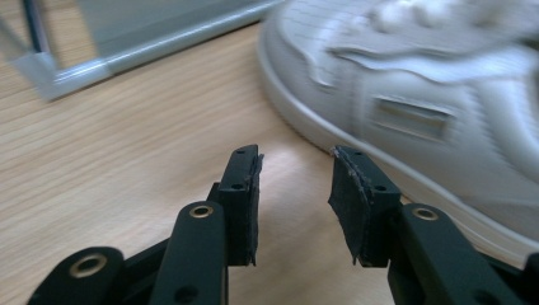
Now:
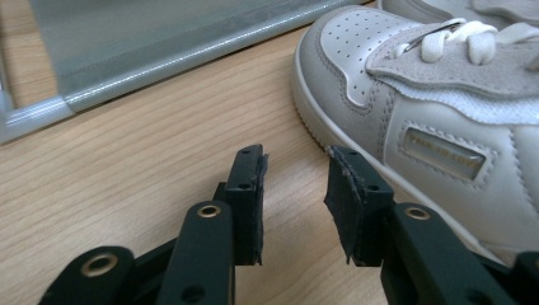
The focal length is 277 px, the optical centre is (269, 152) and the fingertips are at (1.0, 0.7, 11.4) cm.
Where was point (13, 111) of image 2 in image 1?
[60, 70]
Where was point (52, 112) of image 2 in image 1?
[94, 72]
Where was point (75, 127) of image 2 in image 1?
[114, 87]
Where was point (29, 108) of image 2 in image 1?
[75, 68]
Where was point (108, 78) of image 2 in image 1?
[142, 43]
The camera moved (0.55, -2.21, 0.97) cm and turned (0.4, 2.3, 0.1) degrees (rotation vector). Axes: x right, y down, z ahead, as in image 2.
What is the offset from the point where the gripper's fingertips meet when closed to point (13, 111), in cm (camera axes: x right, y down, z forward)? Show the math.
Match in image 1: (60, 70)
Lens distortion: small
Without the rotation = (60, 70) rotated by (-0.4, -2.3, -0.1) degrees = (42, 70)
Shift in y = 70 - 111 = -41 px
Pixels from centre = 70 - 152 = -82 px
Depth = (focal length * move down - pixels from centre * move ahead) / shift = (277 * (-2.21) - (-82) * 0.97) / (-41) = (-612.17 - (-79.54)) / (-41) = -532.63 / (-41) = 13.0 cm
Right of the camera ≈ -12.2 cm
Down from the camera ≈ -2.0 cm
From the fingertips = (right, down, depth) - fingertips = (-12.2, -2.0, 13.0) - (1.0, 0.7, 11.4) = (-13.2, -2.7, 1.6) cm
If I closed now, would that point be between the fingertips? no
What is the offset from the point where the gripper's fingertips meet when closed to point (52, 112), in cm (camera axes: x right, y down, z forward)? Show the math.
Match in image 1: (94, 72)
Lens distortion: small
Without the rotation = (94, 72) rotated by (-0.4, -2.3, -0.1) degrees = (78, 72)
Shift in y = 72 - 112 = -40 px
Pixels from centre = 72 - 152 = -80 px
Depth = (focal length * move down - pixels from centre * move ahead) / shift = (277 * (-2.21) - (-80) * 0.97) / (-40) = (-612.17 - (-77.6)) / (-40) = -534.57 / (-40) = 13.4 cm
Right of the camera = (x - centre x) * depth / focal length = (52 - 269) * 13.4 / 277 = -10.5 cm
Down from the camera = (y - centre y) * depth / focal length = (112 - 152) * 13.4 / 277 = -1.9 cm
From the fingertips = (right, down, depth) - fingertips = (-10.5, -1.9, 13.4) - (1.0, 0.7, 11.4) = (-11.5, -2.6, 2.0) cm
If I closed now, would that point be between the fingertips? no
